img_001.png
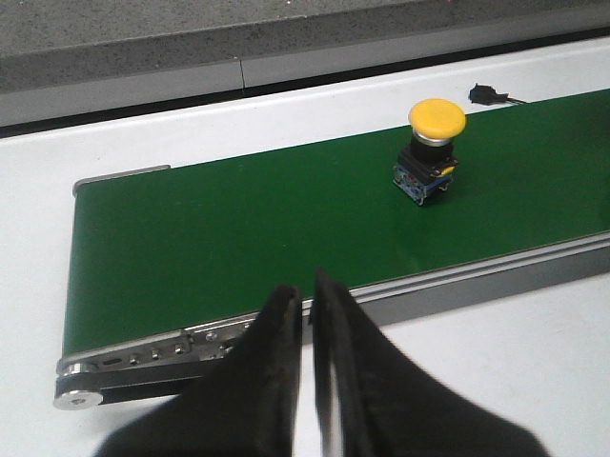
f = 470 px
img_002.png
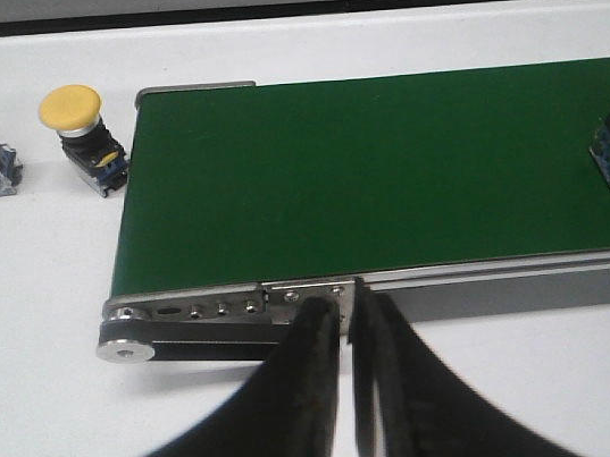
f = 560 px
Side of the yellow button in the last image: left.
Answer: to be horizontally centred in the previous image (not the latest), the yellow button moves left.
